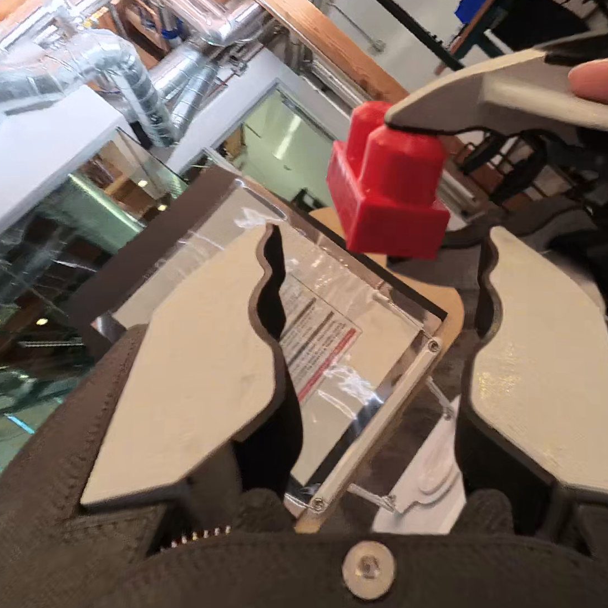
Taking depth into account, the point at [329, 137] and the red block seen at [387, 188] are 177.4 inches apart.
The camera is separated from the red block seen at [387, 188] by 5.3 inches.
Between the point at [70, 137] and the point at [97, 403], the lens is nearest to the point at [97, 403].
